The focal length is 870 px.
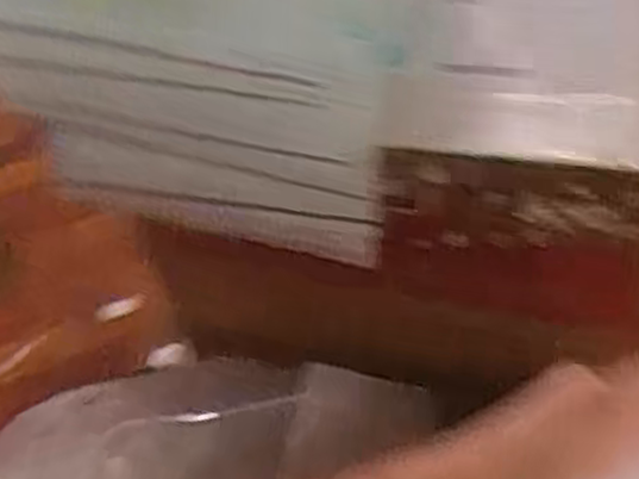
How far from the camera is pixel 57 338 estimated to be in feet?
4.998

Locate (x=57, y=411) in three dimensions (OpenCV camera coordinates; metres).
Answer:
(-0.294, 0.192, 1.075)

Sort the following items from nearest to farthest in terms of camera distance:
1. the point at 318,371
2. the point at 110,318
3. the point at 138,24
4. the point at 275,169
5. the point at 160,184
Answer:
the point at 138,24 → the point at 275,169 → the point at 160,184 → the point at 318,371 → the point at 110,318

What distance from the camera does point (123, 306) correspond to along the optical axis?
59.96 inches

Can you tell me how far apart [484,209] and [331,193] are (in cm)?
15.7

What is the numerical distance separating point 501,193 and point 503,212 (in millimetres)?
26

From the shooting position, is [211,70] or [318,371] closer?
[211,70]

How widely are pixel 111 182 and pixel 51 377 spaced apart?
73.8 centimetres

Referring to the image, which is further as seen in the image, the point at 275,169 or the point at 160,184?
the point at 160,184

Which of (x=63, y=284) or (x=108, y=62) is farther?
(x=63, y=284)

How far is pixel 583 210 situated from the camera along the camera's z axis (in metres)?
0.750

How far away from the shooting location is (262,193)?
76.2cm

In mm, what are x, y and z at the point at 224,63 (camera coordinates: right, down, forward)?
(-68, -127, 632)

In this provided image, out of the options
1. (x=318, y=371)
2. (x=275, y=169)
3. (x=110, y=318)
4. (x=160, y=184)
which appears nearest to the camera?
(x=275, y=169)

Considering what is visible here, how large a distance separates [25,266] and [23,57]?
96.8 cm

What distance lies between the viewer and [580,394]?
31.7 centimetres

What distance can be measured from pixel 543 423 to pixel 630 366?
3.8 centimetres

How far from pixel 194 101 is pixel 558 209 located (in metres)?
0.328

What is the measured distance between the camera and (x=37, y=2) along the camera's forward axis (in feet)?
2.125

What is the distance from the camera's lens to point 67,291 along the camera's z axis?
1.570m

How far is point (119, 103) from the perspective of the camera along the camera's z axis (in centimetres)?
71.2

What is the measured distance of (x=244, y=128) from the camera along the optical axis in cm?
68.7

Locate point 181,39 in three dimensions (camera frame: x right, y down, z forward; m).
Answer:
(-0.099, -0.144, 0.634)
